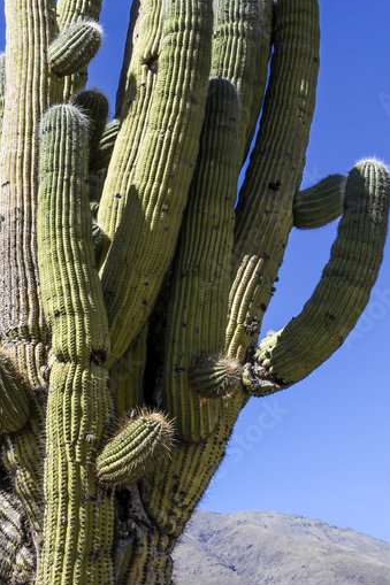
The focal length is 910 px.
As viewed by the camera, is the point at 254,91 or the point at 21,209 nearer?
the point at 21,209

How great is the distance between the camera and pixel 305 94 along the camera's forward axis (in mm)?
7488

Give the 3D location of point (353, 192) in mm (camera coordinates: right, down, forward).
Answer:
(1250, -793, 7266)

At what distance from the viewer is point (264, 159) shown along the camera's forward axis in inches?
286

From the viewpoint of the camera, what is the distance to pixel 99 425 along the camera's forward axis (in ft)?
18.3

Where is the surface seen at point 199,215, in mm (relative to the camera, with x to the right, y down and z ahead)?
(32, -560, 6575)

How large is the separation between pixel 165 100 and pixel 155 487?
269 centimetres

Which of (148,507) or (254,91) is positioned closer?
(148,507)

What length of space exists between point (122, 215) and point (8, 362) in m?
1.38

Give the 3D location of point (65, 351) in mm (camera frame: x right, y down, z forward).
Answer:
(-800, 361, 5537)

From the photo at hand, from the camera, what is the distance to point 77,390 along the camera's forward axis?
5.53m

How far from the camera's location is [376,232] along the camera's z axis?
281 inches

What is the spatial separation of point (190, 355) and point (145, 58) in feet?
7.62

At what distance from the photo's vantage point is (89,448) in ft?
18.1

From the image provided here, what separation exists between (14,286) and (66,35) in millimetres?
1860

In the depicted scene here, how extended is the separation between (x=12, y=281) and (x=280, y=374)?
6.91 feet

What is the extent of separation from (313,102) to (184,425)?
2990 mm

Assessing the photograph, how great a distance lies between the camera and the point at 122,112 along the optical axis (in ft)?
23.2

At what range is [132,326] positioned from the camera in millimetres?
6219

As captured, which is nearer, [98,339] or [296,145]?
[98,339]

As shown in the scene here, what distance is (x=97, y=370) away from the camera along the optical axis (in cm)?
563
